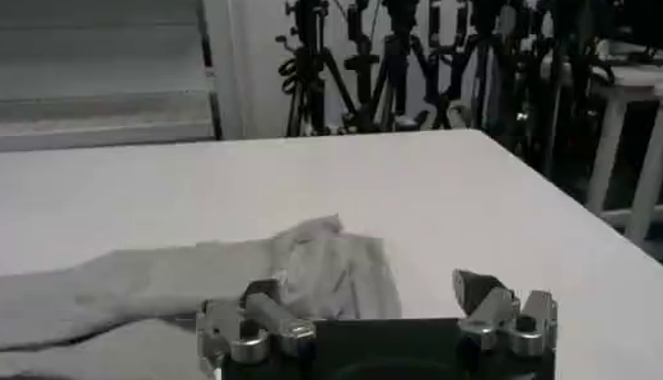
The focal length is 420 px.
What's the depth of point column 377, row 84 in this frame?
I'd say 124.9 centimetres.
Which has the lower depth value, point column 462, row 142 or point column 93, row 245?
Point column 93, row 245.
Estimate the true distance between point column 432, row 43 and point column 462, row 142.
My estimate is 76.7 centimetres.
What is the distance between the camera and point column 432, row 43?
Roughly 131.4 centimetres from the viewpoint.
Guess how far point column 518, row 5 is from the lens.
Somewhere near 109.3 centimetres.
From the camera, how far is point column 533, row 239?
38.7 centimetres, roughly.
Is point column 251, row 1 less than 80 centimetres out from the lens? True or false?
False.
